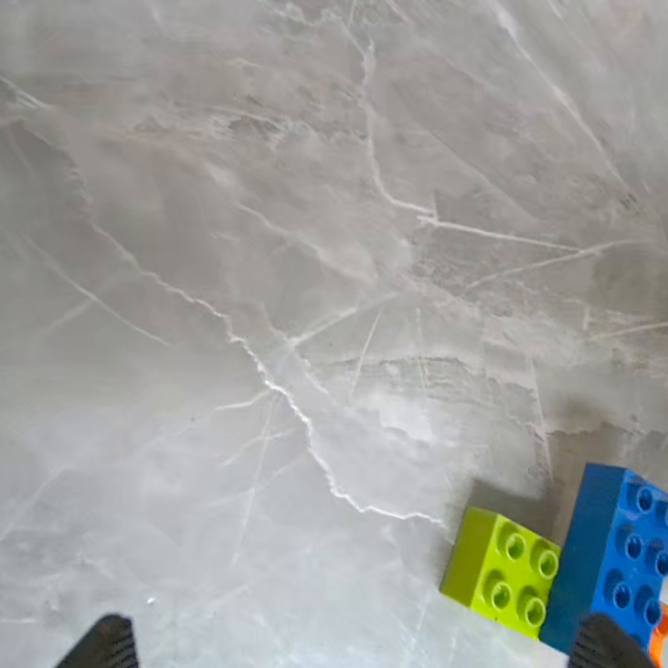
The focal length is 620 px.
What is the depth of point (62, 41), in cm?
19.1
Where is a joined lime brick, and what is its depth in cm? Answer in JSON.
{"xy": [499, 576], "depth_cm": 21.7}
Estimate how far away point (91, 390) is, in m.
0.184
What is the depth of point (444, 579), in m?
0.227
